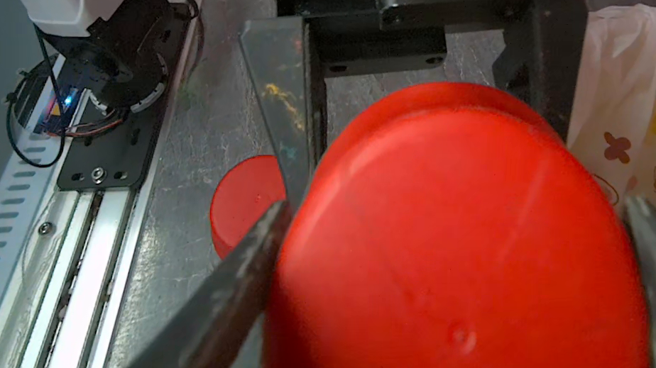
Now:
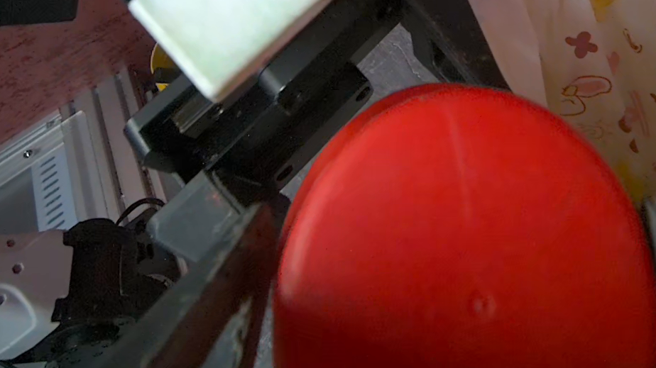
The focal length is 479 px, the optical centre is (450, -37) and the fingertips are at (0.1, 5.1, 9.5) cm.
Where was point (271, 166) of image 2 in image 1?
[334, 54]
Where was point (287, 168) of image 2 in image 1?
[342, 66]
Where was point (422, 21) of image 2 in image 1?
[530, 44]
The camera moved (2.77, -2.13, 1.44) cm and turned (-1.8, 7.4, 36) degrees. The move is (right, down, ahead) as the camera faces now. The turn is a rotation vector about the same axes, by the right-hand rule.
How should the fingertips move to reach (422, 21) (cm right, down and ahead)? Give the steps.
Match in image 1: (530, 44)
Lens distortion: small
With the camera's turn undone = (530, 44) rotated by (1.8, -7.4, -36) degrees = (498, -14)
Disparity in x = 498 − 422 = 76 px
Pixels from centre = 498 − 450 = 48 px
Depth = (focal length × move right − pixels from centre × move ahead) / disparity = (479 × 2.77 − 48 × 1.44) / 76 = (1326.83 − 69.12) / 76 = 1257.71 / 76 = 16.5 cm
Right of the camera = (x − centre x) × depth / focal length = (422 − 450) × 16.5 / 479 = -1.0 cm
Down from the camera = (y − centre y) × depth / focal length = (21 − (-37)) × 16.5 / 479 = 2.0 cm
From the fingertips = (right, down, depth) − fingertips = (-1.0, 2.0, 16.5) − (0.1, 5.1, 9.5) = (-1.1, -3.1, 7.0) cm
Between the fingers? no
